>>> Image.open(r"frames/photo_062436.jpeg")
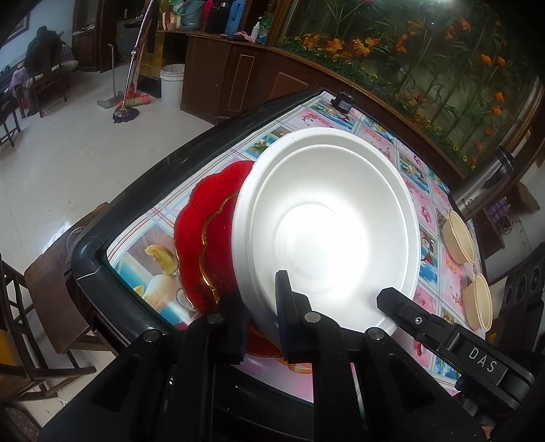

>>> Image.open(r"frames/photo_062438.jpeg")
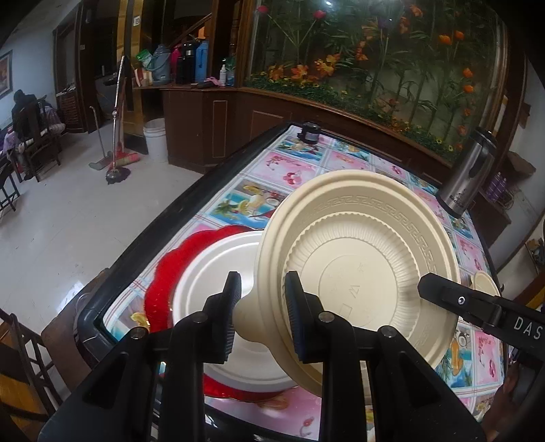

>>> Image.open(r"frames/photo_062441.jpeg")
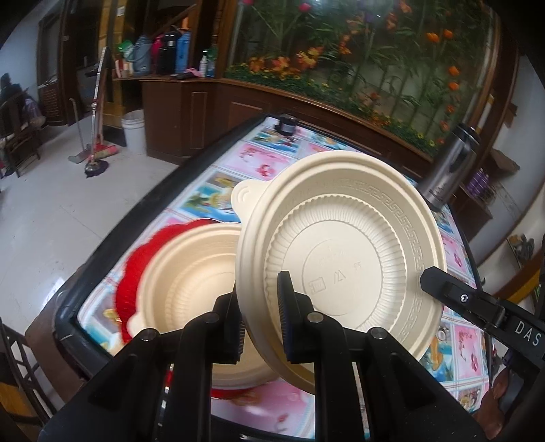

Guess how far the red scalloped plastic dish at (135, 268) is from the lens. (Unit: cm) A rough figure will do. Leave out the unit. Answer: 19
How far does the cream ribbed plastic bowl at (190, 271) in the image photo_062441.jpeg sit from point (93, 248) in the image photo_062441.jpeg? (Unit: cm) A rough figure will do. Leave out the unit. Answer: 121
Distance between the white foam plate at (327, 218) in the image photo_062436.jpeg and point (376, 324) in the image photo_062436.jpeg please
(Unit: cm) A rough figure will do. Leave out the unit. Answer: 9
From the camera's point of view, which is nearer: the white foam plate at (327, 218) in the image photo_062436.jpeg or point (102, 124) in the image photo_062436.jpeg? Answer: white foam plate at (327, 218) in the image photo_062436.jpeg
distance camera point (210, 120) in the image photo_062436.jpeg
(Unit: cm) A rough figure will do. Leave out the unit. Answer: 152
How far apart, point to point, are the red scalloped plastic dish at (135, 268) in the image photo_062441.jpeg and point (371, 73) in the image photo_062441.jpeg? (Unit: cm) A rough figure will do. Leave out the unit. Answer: 149
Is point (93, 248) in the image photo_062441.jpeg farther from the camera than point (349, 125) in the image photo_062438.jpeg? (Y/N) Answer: N
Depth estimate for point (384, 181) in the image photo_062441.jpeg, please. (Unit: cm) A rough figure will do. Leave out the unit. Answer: 12
